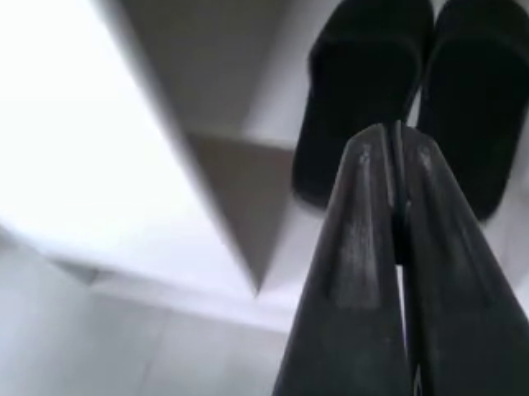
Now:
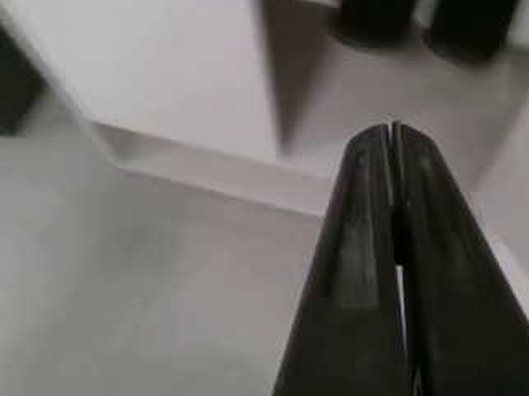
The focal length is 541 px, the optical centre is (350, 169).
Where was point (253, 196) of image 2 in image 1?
[235, 320]
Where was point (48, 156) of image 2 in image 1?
[12, 277]
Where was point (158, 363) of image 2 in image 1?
out of view
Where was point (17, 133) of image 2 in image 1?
out of view
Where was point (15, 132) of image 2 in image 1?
out of view
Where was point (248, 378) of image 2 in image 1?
out of view
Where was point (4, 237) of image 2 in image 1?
out of view
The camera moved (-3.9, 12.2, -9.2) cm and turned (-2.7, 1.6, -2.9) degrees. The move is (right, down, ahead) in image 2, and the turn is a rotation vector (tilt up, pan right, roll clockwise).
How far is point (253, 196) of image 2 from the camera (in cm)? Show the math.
In image 1: (235, 320)
Lens distortion: small
Without the rotation = (235, 320) rotated by (2.7, -1.6, 2.9) degrees = (214, 287)
Shift in y = 287 - 196 = 91 px
Pixels from centre = 287 - 169 = 118 px
Depth = (focal length × move down - pixels from centre × move ahead) / shift = (541 × 12.2 - 118 × (-9.2)) / 91 = (6600.2 - (-1085.6)) / 91 = 7685.8 / 91 = 84.5 cm
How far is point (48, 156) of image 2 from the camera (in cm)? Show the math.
In image 1: (12, 277)
Lens distortion: small
Without the rotation = (12, 277) rotated by (2.7, -1.6, 2.9) degrees = (-11, 235)
Shift in y = 235 - 156 = 79 px
Pixels from centre = 235 - 169 = 66 px
Depth = (focal length × move down - pixels from centre × move ahead) / shift = (541 × 12.2 - 66 × (-9.2)) / 79 = (6600.2 - (-607.2)) / 79 = 7207.4 / 79 = 91.2 cm
